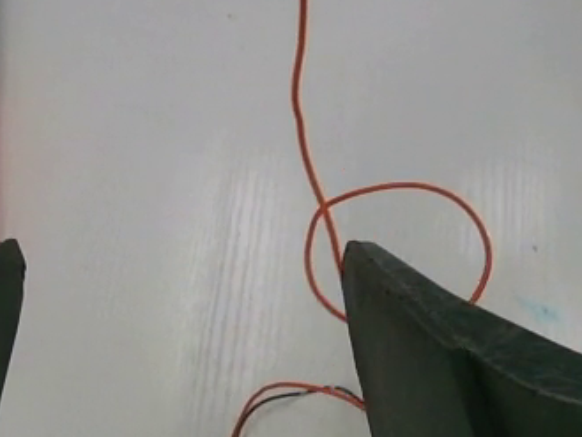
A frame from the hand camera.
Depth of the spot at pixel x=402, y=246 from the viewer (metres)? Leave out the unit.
0.330
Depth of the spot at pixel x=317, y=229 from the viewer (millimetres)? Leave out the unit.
335
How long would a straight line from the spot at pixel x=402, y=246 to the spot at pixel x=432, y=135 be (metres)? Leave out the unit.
0.063
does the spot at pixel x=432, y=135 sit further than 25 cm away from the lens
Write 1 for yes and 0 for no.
1
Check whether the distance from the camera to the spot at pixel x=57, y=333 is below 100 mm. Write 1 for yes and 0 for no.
0
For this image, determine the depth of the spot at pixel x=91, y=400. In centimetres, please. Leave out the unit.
30.1
